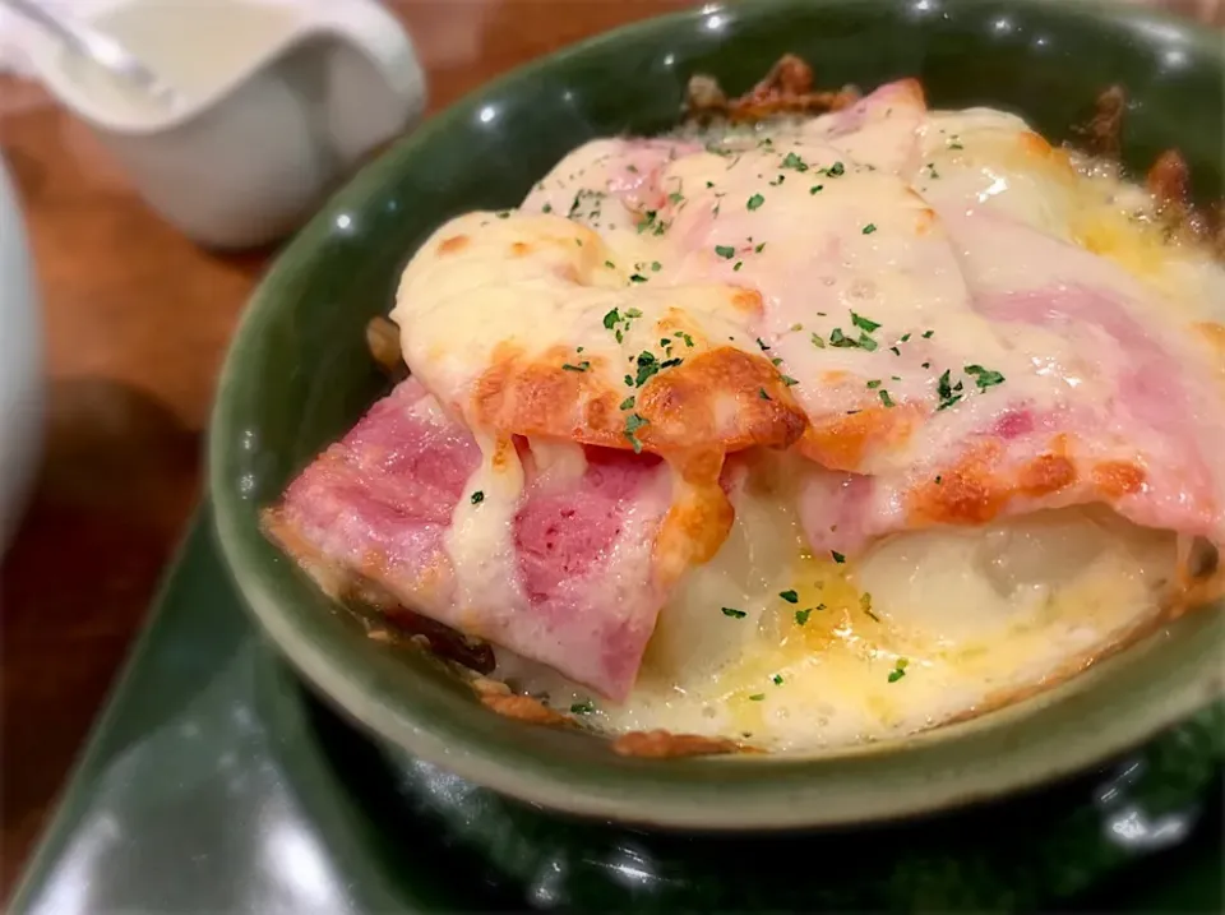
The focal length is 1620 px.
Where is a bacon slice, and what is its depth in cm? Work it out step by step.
Pixel: (551, 540)
Endpoints: (299, 479), (662, 597)
Size in the image = sqrt((662 - 299)**2 + (597 - 479)**2) = 382 px
Real size ~ 5.3 cm
Depth = focal length * real size / size in the image = 1620 * 5.3 / 382 = 22.5 cm
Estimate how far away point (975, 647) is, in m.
0.222
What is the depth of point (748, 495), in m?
0.229
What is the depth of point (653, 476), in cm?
22.2
